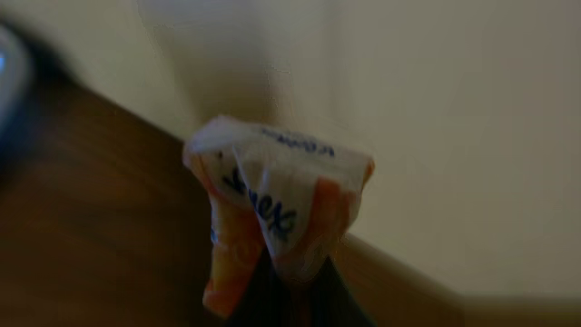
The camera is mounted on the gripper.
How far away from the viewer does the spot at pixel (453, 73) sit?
Approximately 18.0 cm.
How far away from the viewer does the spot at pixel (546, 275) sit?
Approximately 43.0 cm.
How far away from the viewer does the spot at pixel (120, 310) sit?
Approximately 23.9 cm.
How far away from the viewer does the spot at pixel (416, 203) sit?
Approximately 32.9 cm.
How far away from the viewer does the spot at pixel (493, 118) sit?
Approximately 20.5 cm.
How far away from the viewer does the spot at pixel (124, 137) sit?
Approximately 28.0 cm.
